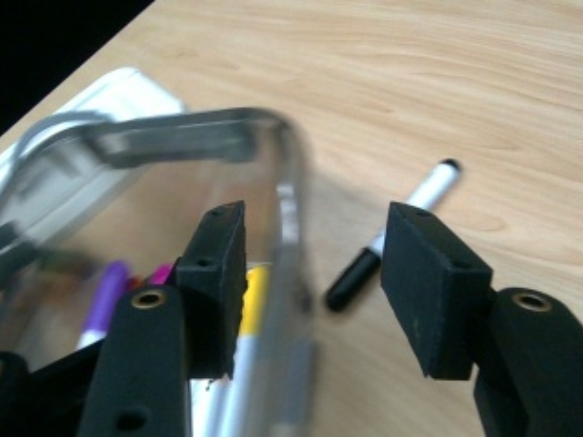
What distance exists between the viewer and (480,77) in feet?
1.06

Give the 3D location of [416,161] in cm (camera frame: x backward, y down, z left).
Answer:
(-29.8, -4.3, -9.2)

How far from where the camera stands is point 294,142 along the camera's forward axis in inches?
6.50

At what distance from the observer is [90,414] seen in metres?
0.05

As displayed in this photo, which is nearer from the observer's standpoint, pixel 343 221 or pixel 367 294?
pixel 367 294

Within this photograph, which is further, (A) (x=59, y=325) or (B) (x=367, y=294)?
(A) (x=59, y=325)

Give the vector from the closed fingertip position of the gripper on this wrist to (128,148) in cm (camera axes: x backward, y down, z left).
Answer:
(-10.1, -4.5, 9.4)

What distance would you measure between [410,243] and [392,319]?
6.74 inches

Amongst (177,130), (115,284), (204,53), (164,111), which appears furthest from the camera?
(204,53)

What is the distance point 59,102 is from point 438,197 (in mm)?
453

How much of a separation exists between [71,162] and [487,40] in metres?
0.34

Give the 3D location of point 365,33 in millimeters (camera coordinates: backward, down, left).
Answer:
(-390, -181, -72)

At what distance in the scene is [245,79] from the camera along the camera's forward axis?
1.317 feet

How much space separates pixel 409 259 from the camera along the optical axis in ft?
0.28

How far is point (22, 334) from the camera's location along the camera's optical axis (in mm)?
302

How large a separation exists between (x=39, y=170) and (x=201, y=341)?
18.5 centimetres

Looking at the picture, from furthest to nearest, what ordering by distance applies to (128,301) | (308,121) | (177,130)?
1. (308,121)
2. (177,130)
3. (128,301)

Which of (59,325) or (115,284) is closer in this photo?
(115,284)

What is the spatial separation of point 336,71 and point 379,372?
0.27 m

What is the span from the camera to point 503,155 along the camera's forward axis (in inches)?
11.10

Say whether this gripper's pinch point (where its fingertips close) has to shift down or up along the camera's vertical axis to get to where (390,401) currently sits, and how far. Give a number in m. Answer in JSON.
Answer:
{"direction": "down", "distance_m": 0.095}

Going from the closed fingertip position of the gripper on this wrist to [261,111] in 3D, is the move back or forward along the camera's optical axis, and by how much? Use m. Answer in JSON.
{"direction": "forward", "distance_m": 0.068}

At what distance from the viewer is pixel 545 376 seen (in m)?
0.05

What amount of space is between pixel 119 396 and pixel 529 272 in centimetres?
24.8

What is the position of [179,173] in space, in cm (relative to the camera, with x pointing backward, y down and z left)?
(-23.0, -2.6, 6.6)

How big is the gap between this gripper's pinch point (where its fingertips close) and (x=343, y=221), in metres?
0.18

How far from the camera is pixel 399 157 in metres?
0.30
